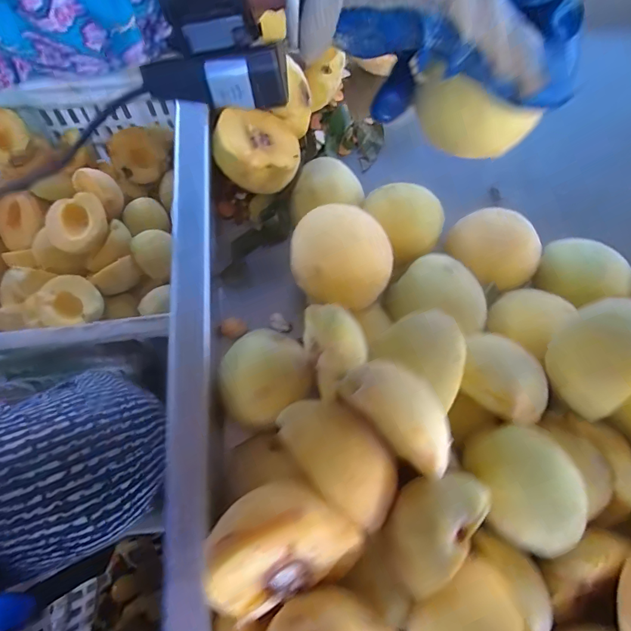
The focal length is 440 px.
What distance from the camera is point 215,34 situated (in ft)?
0.681

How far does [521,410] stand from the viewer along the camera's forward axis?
0.246 m

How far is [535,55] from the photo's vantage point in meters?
0.185

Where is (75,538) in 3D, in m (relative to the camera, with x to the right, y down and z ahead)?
(-0.136, 0.127, 0.251)

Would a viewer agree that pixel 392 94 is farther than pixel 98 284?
No

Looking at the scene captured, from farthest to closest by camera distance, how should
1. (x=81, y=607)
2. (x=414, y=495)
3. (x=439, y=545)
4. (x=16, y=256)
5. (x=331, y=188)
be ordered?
(x=16, y=256), (x=81, y=607), (x=331, y=188), (x=414, y=495), (x=439, y=545)

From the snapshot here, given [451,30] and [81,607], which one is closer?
[451,30]

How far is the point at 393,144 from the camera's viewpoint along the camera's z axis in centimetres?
37.7

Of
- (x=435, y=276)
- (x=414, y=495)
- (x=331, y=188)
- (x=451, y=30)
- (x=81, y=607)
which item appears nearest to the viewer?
(x=451, y=30)

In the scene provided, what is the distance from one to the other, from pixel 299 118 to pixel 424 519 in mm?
291

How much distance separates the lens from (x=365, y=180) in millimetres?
369

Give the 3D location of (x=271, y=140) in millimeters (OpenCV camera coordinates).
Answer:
(-32, -127, 322)

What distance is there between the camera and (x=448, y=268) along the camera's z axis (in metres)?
0.298

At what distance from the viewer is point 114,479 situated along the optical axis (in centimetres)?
26.3

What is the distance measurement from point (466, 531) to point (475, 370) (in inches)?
3.39

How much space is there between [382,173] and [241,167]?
5.03 inches

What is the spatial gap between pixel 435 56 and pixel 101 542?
31.6 centimetres

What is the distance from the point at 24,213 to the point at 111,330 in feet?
0.872

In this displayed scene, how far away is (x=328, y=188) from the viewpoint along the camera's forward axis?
329 millimetres

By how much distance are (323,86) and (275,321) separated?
0.633 feet

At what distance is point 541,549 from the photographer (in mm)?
234

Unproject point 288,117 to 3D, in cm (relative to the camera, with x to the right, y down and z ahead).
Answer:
(-2.1, -15.3, 34.2)

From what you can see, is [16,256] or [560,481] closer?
[560,481]
